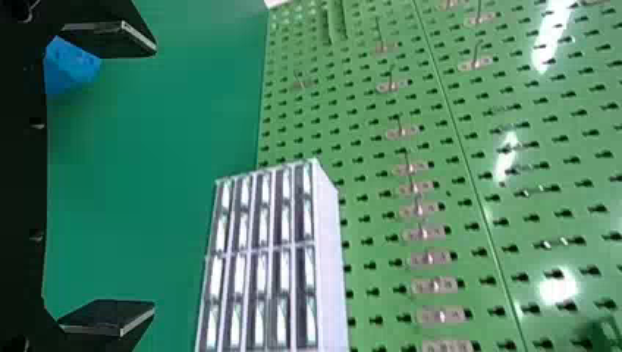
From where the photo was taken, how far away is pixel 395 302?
57.4 centimetres

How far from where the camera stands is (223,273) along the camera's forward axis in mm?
552

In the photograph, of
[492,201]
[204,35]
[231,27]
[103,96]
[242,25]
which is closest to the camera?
[103,96]

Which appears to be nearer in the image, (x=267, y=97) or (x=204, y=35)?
(x=204, y=35)

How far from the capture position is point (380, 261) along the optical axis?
2.027 feet

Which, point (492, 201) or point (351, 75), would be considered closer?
point (492, 201)

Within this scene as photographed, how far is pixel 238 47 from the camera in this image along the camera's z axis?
88.8cm

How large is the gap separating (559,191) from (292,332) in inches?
20.70

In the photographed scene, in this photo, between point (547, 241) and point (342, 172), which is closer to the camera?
point (547, 241)

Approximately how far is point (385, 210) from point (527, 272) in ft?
0.871

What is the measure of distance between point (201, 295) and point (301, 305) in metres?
0.183

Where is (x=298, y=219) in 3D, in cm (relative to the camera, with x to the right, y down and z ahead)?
(-2.4, 7.0, 55.3)

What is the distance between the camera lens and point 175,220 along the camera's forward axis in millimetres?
530

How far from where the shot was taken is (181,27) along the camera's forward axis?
2.149 ft

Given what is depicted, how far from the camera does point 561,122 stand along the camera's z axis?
0.621 metres

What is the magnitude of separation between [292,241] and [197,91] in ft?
1.241

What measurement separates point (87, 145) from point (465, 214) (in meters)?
0.628

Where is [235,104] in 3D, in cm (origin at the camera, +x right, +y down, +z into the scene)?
(-19.6, -18.9, 80.7)

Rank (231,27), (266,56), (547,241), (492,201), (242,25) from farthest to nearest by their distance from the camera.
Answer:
(266,56) > (242,25) > (231,27) > (492,201) > (547,241)

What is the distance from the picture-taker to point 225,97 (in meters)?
0.766

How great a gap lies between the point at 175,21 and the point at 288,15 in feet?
1.980

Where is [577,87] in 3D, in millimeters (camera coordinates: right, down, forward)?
(544, -189, 643)

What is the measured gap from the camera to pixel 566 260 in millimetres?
514
